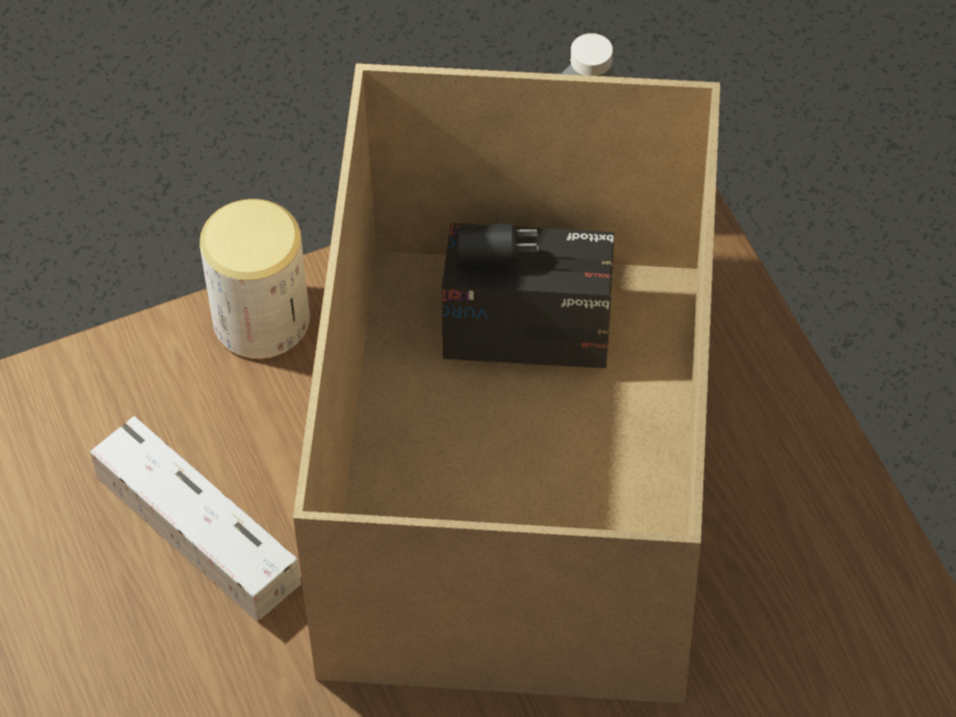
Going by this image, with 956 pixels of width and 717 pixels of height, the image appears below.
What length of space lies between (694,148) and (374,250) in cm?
27.5

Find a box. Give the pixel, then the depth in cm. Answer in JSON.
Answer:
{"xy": [532, 302], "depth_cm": 204.2}

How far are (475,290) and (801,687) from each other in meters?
0.373

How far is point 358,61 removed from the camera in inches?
125.64

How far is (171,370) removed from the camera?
6.919 feet

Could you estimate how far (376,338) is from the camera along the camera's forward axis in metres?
2.119

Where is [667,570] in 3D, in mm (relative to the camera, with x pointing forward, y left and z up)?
(1793, -122, -137)

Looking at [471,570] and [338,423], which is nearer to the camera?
[471,570]

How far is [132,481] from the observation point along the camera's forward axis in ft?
6.593

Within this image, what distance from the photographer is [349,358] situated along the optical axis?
79.19 inches

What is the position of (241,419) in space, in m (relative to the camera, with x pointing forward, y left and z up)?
(2.083, 0.177, -0.046)

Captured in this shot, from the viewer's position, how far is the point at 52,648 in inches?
77.77

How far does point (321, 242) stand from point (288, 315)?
3.190ft

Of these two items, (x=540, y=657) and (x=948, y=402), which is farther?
(x=948, y=402)

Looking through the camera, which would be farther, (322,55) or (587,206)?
(322,55)

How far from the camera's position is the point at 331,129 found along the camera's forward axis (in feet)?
10.286

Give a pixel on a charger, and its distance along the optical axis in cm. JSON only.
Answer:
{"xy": [491, 245], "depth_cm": 202.9}

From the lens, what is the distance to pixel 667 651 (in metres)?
1.882

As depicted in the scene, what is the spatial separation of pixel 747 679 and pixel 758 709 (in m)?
0.024
